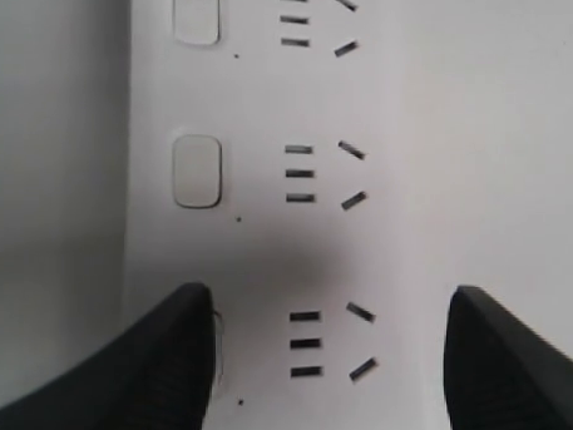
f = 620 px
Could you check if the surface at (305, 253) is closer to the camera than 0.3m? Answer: Yes.
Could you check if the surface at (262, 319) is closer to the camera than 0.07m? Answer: No.
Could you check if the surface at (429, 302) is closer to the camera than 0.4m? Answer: Yes.
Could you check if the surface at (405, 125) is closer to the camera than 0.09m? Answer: No.
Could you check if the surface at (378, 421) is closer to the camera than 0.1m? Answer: No.
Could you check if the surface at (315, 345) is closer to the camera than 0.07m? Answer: No.
